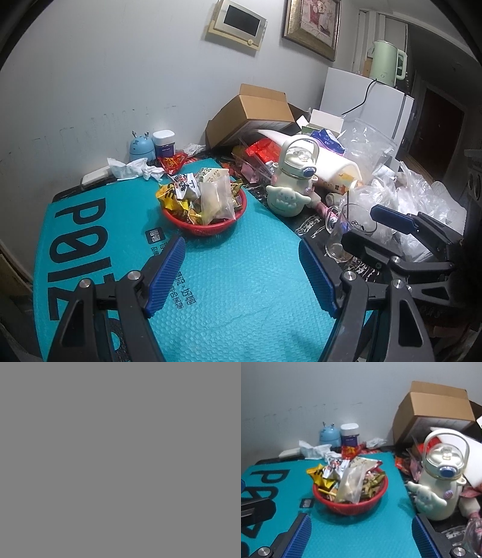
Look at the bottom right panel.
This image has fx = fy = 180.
How far is the cardboard box at (434, 407) from me, looking through this camera?
Answer:
About 0.485 metres.
Distance from camera: which is greater, the cream cartoon bottle at (440, 485) or point (247, 492)?
Answer:
It would be point (247, 492).
Which one is closer up, the yellow packet at (320, 476) or the red packet at (348, 451)?
Answer:
That's the yellow packet.
